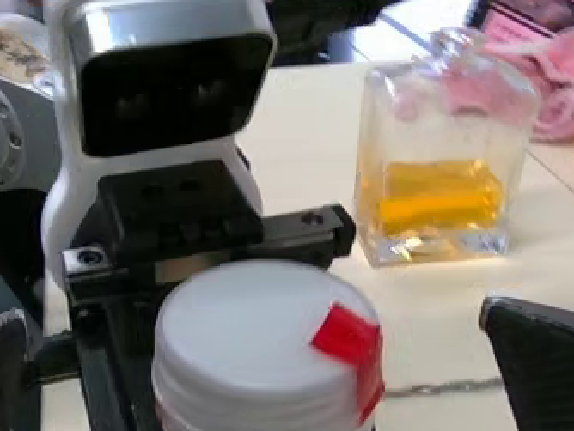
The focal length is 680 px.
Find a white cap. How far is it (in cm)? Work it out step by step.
Pixel: (258, 409)
Edge pixels: (153, 367), (356, 377)
Size in pixels = sqrt((356 - 153)**2 + (377 - 367)**2) = 203 px
Physical size ~ 3.1 cm
Depth = focal length * physical size / size in pixels = 680 * 3.1 / 203 = 10.4 cm
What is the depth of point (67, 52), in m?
0.132
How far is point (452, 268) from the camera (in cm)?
43.7
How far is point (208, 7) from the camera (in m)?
0.129
